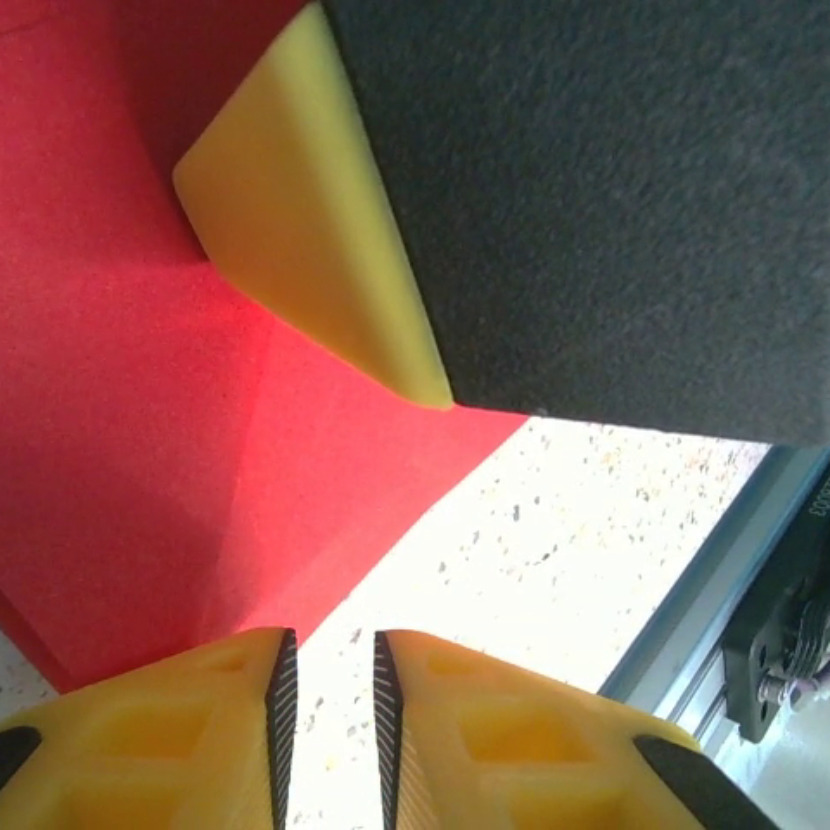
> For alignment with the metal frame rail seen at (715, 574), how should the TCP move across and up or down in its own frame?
right by 5.3 inches, down by 3.4 inches
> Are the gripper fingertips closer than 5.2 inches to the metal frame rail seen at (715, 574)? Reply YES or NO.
NO
